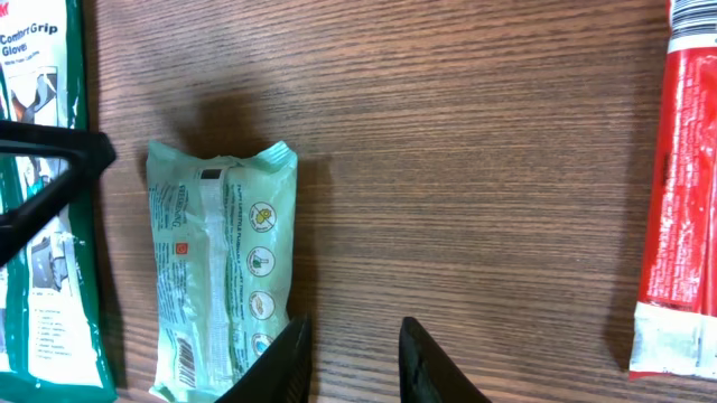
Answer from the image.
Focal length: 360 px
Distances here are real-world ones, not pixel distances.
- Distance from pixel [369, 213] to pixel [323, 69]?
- approx. 69 millimeters
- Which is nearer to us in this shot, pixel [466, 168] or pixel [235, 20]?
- pixel [466, 168]
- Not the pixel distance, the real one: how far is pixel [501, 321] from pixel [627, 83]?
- approx. 100 millimeters
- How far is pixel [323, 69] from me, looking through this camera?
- approx. 165 millimeters
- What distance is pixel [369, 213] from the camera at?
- approx. 162 millimeters
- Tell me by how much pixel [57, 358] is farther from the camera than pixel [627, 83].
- approx. 98 millimeters
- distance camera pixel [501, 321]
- approx. 146 millimeters
